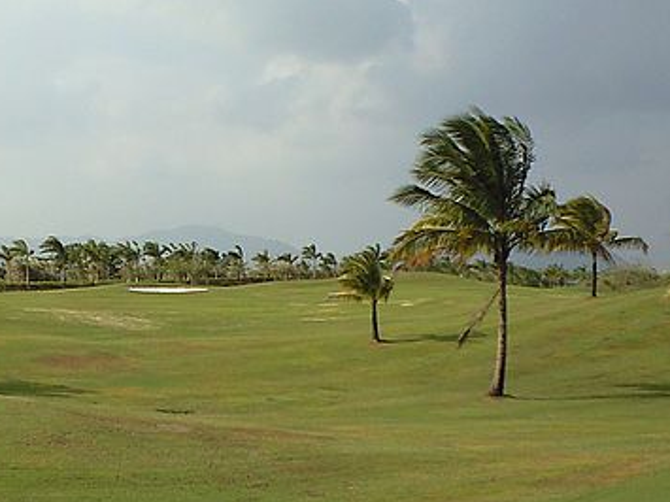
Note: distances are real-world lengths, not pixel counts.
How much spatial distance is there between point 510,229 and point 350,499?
22.4 metres

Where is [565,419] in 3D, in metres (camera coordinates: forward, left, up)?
(34.10, -7.68, -5.76)

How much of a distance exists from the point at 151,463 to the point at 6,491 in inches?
146

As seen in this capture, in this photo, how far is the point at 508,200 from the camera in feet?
136

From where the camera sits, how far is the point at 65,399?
133 feet

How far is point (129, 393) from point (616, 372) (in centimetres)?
2158

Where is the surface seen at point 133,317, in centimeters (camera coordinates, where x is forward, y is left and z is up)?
(7317, 1532, -509)

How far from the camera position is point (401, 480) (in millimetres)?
21977

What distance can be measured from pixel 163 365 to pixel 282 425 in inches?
824

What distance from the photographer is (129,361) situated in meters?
53.2

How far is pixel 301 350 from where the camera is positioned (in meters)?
56.3

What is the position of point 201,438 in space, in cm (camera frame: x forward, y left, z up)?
(2442, 340, -475)

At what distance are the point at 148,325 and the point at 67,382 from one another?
75.5 ft

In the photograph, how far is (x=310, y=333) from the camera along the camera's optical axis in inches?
2519

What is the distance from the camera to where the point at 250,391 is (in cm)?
4426

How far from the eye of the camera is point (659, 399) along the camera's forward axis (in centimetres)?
3896

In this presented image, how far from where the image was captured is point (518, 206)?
4169cm

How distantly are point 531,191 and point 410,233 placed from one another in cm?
512
